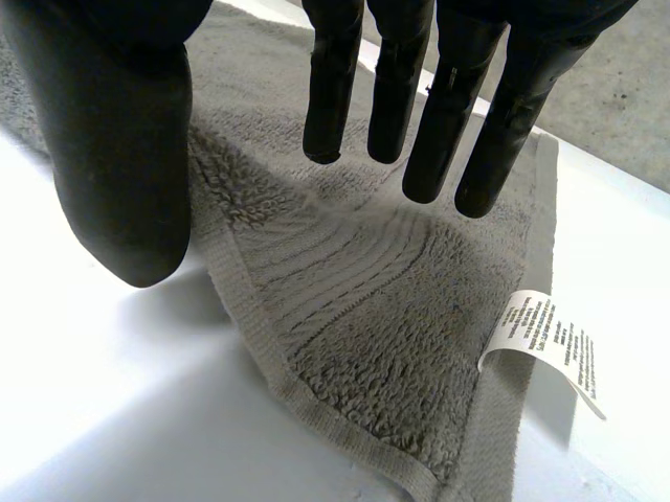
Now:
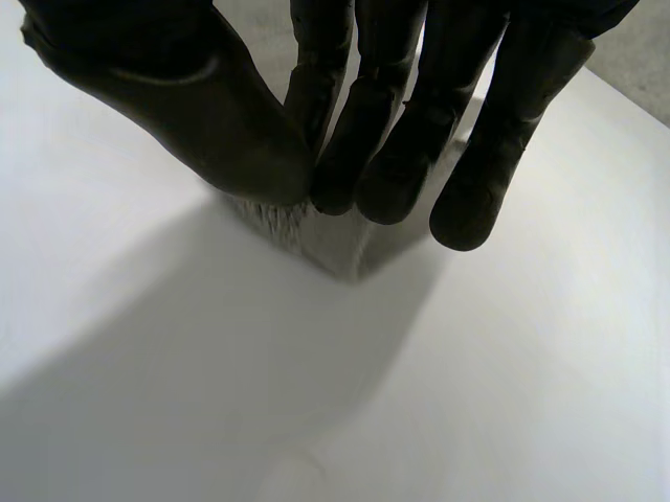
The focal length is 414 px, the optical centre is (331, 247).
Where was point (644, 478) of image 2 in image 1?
out of view
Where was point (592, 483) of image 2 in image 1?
out of view
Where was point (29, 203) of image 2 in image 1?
out of view
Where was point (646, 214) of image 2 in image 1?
out of view
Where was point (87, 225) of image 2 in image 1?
out of view
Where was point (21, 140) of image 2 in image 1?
out of view
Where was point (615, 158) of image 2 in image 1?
out of view
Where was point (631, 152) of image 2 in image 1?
out of view
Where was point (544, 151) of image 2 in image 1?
out of view
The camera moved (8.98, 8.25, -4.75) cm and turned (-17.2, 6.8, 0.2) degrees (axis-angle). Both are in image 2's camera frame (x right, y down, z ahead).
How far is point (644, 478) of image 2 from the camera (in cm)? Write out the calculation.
In image 1: out of view, so can't triangulate
Depth ≈ 15.5 cm
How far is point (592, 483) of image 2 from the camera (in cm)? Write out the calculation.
In image 1: out of view, so can't triangulate
Depth ≈ 14.4 cm
